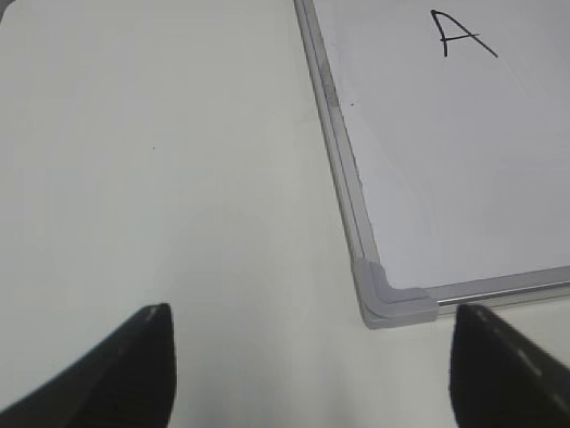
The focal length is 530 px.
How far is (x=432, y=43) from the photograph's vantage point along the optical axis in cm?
50.9

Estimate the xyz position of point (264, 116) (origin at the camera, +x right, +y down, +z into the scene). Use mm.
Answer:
(-19, -90, 491)

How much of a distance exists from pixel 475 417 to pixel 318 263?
29.1 centimetres

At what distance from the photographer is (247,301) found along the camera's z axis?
1.263 feet

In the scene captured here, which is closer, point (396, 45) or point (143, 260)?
point (143, 260)

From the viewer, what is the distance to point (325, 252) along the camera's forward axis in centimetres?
40.0

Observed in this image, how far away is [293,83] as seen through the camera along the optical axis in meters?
0.51

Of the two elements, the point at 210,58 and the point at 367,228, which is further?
the point at 210,58

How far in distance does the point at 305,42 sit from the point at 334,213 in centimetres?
21.2

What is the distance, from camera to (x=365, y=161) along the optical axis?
437 mm

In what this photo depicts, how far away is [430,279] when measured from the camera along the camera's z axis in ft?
1.21

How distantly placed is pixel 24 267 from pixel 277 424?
0.23 meters

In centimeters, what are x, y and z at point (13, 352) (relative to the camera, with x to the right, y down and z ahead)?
(-19.1, 9.7, 38.4)

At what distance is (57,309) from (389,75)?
0.34 meters

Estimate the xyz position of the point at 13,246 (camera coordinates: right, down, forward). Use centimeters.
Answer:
(-21.9, 2.6, 43.8)

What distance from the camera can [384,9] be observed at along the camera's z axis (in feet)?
1.80

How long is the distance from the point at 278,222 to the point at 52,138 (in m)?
0.24

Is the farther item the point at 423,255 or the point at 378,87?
the point at 378,87

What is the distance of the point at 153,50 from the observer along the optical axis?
0.57 m

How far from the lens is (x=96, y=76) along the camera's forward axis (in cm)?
55.2

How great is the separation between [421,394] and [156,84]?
14.91 inches
